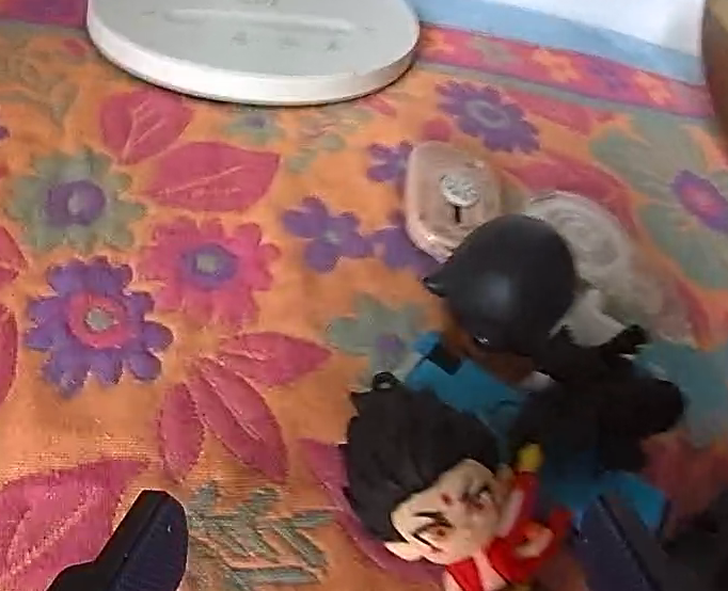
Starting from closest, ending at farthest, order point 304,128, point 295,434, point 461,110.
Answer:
point 295,434 → point 304,128 → point 461,110

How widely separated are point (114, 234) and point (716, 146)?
1.079 feet

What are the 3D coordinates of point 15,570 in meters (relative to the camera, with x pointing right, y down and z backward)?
(-0.074, 0.057, -0.116)

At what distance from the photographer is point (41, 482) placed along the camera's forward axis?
130 millimetres

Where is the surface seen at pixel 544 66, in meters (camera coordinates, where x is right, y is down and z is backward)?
(0.098, -0.127, -0.337)

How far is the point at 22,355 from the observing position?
0.15m

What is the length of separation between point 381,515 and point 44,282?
0.365 feet

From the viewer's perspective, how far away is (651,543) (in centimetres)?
9.2

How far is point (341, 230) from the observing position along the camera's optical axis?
0.21m

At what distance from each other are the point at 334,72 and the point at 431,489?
0.18 metres

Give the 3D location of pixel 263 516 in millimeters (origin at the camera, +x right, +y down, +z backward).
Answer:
(-23, 49, -140)

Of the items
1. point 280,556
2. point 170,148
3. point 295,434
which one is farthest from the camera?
point 170,148

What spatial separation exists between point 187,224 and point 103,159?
0.143ft

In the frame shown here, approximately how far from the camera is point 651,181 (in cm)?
28.8

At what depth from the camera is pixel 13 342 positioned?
0.500ft

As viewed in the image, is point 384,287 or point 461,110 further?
point 461,110

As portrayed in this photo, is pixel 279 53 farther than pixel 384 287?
Yes

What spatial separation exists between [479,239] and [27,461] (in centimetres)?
13.0

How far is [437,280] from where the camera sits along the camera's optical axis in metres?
0.18

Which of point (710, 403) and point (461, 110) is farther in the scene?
point (461, 110)

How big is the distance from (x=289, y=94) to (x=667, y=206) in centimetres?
17.4

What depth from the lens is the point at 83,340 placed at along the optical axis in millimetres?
159

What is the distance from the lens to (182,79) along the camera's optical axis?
237 mm
